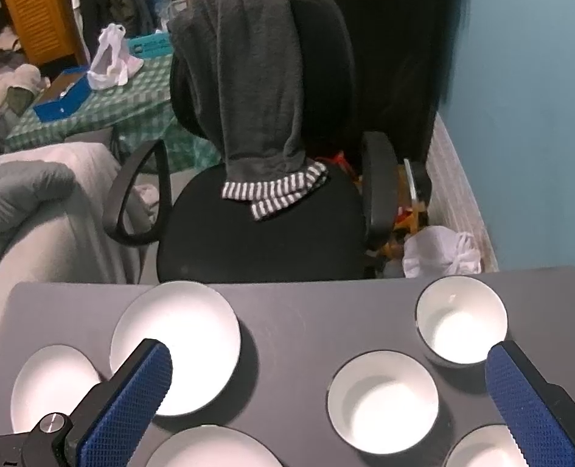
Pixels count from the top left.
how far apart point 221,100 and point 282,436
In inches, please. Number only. 28.8
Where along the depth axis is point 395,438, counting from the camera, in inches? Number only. 13.9
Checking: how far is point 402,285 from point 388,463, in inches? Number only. 9.1
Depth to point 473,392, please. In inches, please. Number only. 14.9
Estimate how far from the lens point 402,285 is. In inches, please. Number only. 18.8
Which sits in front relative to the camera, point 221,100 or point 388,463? point 388,463
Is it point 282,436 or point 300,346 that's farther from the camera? point 300,346
